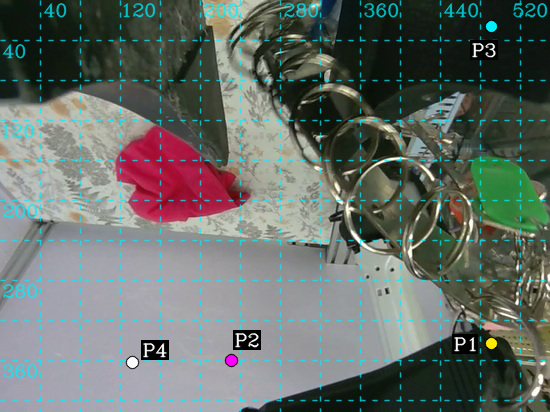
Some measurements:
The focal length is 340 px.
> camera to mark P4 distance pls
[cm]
66.0 centimeters
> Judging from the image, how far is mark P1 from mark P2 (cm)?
65.7 centimeters
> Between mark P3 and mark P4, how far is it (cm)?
76.8 centimeters
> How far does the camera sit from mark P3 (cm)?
4.0 centimeters
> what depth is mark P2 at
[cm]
66.1 centimeters
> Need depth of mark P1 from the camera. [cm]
8.1 centimeters
